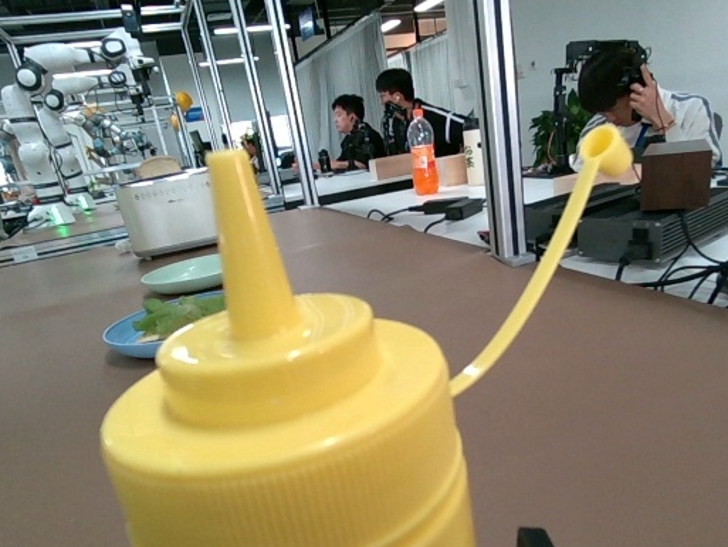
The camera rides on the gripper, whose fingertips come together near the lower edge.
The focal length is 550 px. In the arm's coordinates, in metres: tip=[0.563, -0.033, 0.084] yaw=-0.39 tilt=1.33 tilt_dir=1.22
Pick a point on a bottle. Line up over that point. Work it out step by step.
Bottle: pixel (284, 458)
Spot straight below the gripper: below the image
Gap right in the image: about 0.006 m
Gap up in the image: about -0.067 m, ignoring height (the point only appears above the landing spot because of the viewpoint)
Image right, in the arm's axes = (cos(yaw), sin(yaw)) = (cos(-0.39), sin(-0.39)) = (0.925, -0.380)
Image up, in the arm's axes = (-sin(yaw), cos(yaw)) = (0.380, 0.925)
Move = gap right * image right + gap up * image up = 0.006 * (0.925, -0.380) + (-0.067) * (0.380, 0.925) = (-0.020, -0.064) m
Target = tip + move = (0.563, -0.033) + (-0.020, -0.064) = (0.543, -0.097) m
Length of the move = sqrt((-0.020)^2 + (-0.064)^2) = 0.067 m
Lined up before moving (within 0.02 m)? 0.067 >= 0.02, so no
